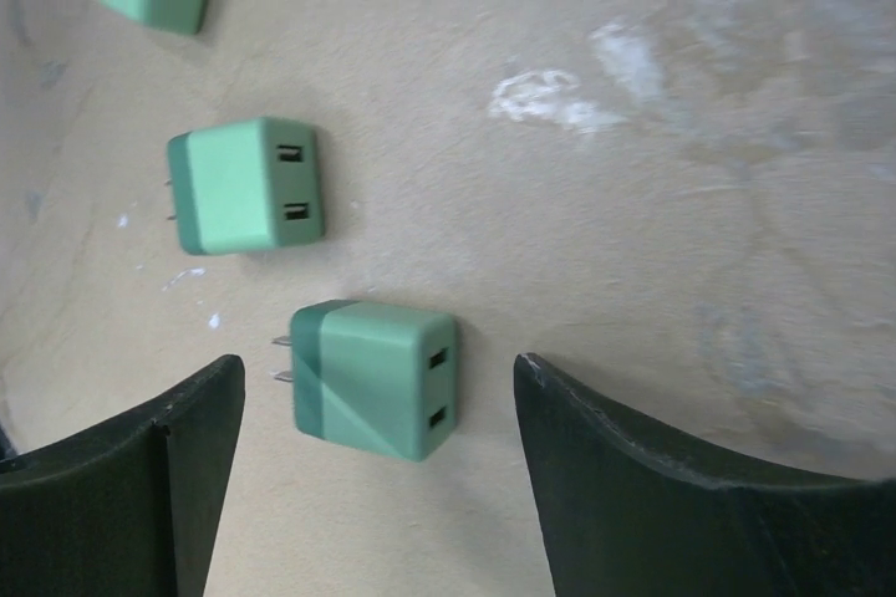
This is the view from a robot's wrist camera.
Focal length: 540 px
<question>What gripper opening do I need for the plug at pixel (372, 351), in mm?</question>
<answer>49 mm</answer>
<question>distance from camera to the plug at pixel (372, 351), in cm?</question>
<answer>Estimated at 15.0 cm.</answer>
